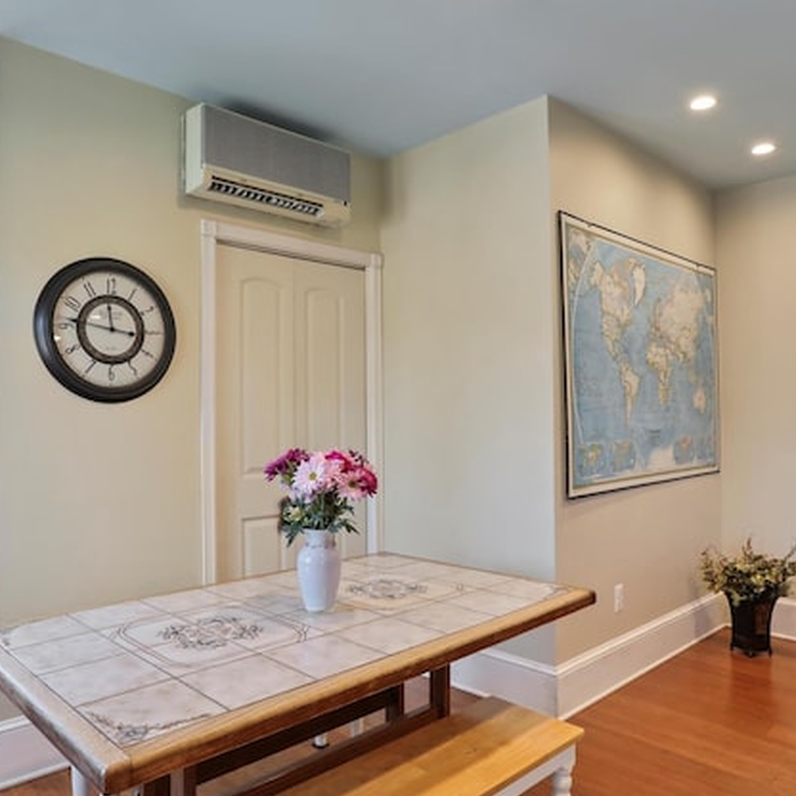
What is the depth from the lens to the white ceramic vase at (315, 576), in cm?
181.0
